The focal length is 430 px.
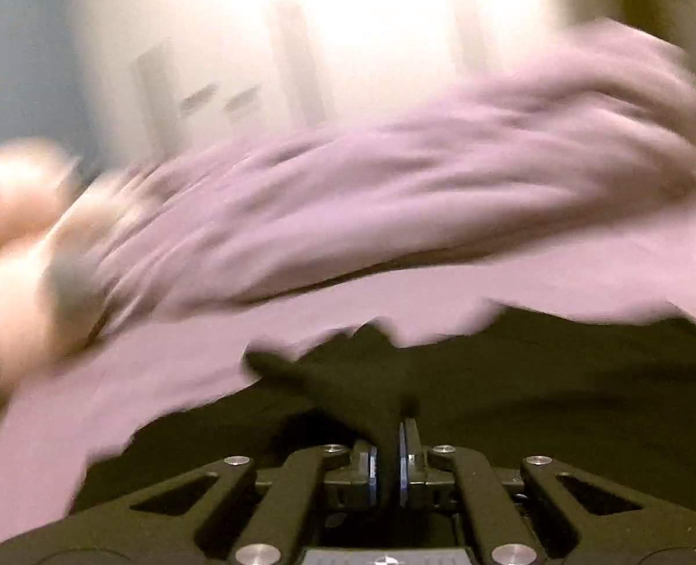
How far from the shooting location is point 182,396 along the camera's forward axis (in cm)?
35.9

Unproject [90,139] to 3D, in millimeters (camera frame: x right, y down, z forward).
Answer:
(-1414, -813, 1989)

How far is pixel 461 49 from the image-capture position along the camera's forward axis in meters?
1.73

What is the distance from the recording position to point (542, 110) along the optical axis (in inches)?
20.07

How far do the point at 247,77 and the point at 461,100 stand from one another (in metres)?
1.63

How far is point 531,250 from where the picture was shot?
1.498 feet

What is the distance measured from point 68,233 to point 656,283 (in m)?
0.76

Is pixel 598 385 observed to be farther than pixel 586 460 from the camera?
Yes

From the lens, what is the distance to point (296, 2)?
1740mm

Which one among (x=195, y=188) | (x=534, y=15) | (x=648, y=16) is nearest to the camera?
(x=195, y=188)

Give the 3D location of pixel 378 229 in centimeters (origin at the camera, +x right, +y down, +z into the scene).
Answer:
(3.5, -6.1, 50.0)

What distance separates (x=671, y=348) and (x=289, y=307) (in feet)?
1.27

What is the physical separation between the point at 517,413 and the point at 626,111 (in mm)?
438

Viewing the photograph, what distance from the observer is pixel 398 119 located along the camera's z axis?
67.2cm

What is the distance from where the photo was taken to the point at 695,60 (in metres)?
1.75

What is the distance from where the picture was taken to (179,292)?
0.56 meters

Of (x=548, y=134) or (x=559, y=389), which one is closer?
(x=559, y=389)

